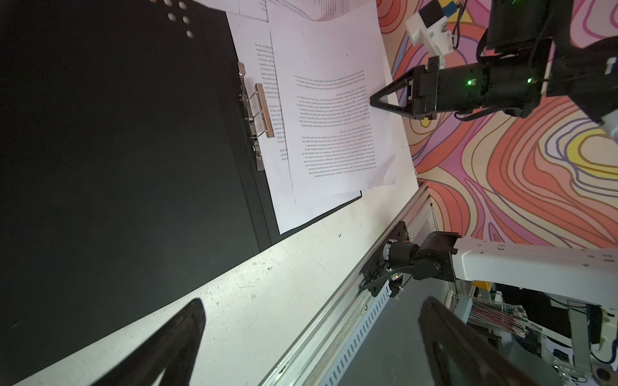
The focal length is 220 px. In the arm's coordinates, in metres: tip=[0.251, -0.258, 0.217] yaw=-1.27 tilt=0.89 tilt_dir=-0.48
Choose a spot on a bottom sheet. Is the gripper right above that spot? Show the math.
Bottom sheet: at (301, 211)
Where the gripper would land: (191, 255)
Gap right in the picture ≈ 0.159 m
Gap up in the picture ≈ 0.050 m
Picture right, in the arm's axes = (cos(yaw), sin(yaw)) = (cos(-1.27), sin(-1.27)) = (0.296, -0.955)
Picture up, in the arm's axes = (-sin(yaw), cos(yaw)) = (0.955, 0.296)
Move = gap right × picture right + gap up × picture up = 0.159 × (0.296, -0.955) + 0.050 × (0.955, 0.296) = (0.095, -0.137) m
New position = tip + move = (0.251, -0.258) + (0.095, -0.137) = (0.346, -0.395) m
Length of the move = √(0.095² + (-0.137)²) = 0.167 m
Lined up (within 0.02 m)? 0.167 ≥ 0.02, so no
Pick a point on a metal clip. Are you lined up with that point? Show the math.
Metal clip: at (254, 113)
Where the gripper would land: (191, 255)
Gap right in the picture ≈ 0.070 m
Gap up in the picture ≈ 0.178 m
Picture right, in the arm's axes = (cos(yaw), sin(yaw)) = (cos(-1.27), sin(-1.27)) = (0.296, -0.955)
Picture up, in the arm's axes = (-sin(yaw), cos(yaw)) = (0.955, 0.296)
Move = gap right × picture right + gap up × picture up = 0.070 × (0.296, -0.955) + 0.178 × (0.955, 0.296) = (0.191, -0.014) m
New position = tip + move = (0.251, -0.258) + (0.191, -0.014) = (0.442, -0.272) m
Length of the move = √(0.191² + (-0.014)²) = 0.192 m
Lined up (within 0.02 m)? 0.192 ≥ 0.02, so no
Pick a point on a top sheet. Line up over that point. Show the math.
Top sheet: at (334, 100)
Where the gripper would land: (191, 255)
Gap right in the picture ≈ 0.237 m
Gap up in the picture ≈ 0.255 m
Picture right, in the arm's axes = (cos(yaw), sin(yaw)) = (cos(-1.27), sin(-1.27)) = (0.296, -0.955)
Picture up, in the arm's axes = (-sin(yaw), cos(yaw)) = (0.955, 0.296)
Move = gap right × picture right + gap up × picture up = 0.237 × (0.296, -0.955) + 0.255 × (0.955, 0.296) = (0.314, -0.151) m
New position = tip + move = (0.251, -0.258) + (0.314, -0.151) = (0.565, -0.409) m
Length of the move = √(0.314² + (-0.151)²) = 0.348 m
Already lined up (within 0.02 m)? 0.348 ≥ 0.02, so no
